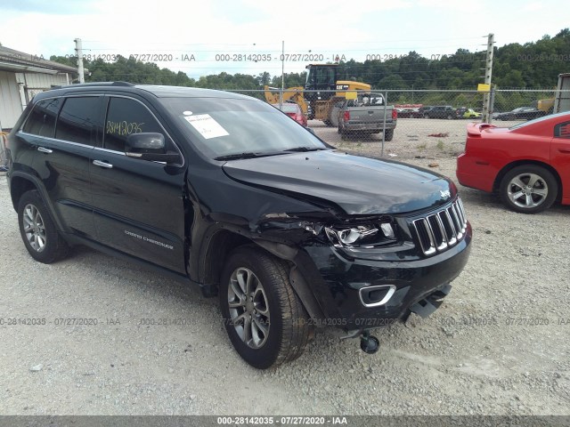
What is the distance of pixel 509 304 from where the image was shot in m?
3.76

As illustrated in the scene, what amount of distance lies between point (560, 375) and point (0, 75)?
18083 mm

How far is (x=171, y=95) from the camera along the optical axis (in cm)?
363

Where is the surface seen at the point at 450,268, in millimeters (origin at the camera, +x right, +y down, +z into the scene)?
(1048, 348, 2787)

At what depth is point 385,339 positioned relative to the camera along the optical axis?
3295 mm

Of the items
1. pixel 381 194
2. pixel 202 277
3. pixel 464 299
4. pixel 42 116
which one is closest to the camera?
pixel 381 194

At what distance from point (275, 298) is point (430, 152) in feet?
36.5

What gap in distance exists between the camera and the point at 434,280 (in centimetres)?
267

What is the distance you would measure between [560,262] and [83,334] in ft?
15.2

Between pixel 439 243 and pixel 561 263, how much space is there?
104 inches

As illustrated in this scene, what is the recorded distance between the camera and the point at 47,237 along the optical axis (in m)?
4.64

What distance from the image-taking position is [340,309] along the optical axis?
2480 millimetres

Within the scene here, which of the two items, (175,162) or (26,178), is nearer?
(175,162)

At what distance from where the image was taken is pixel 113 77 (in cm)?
1920

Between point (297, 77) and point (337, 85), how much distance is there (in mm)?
6833

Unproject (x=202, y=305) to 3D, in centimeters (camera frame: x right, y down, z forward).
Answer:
(-73, 81, 387)

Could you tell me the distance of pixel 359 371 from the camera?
2.94 meters

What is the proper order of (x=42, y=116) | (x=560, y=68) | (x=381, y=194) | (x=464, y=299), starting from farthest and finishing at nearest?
(x=560, y=68), (x=42, y=116), (x=464, y=299), (x=381, y=194)

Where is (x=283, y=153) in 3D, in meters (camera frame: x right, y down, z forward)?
(-0.01, -0.49, 3.56)

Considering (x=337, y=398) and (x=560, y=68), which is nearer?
(x=337, y=398)

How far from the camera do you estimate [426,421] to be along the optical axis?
248 cm

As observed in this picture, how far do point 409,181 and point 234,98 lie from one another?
198 cm

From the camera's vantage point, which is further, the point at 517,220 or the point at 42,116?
the point at 517,220
